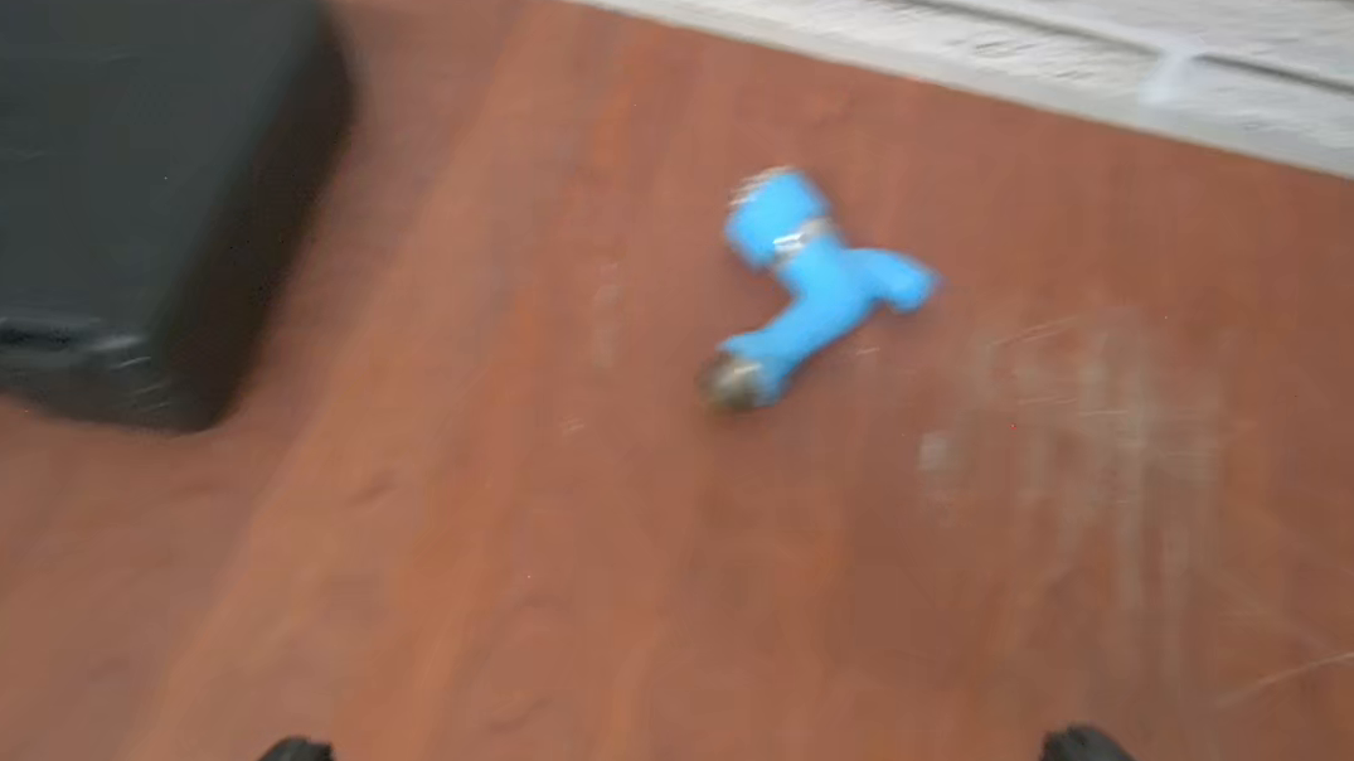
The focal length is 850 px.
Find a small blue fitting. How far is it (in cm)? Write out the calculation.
Location: (780, 229)
Endpoints: (733, 201), (826, 344)
Size in pixels = sqrt((826 - 733)**2 + (344 - 201)**2) = 171 px
Actual size ~ 7.3 cm
Depth = focal length * actual size / size in pixels = 850 * 7.3 / 171 = 36.3 cm
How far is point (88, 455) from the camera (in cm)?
32.0
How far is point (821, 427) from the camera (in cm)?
34.0
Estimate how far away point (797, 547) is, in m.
0.31
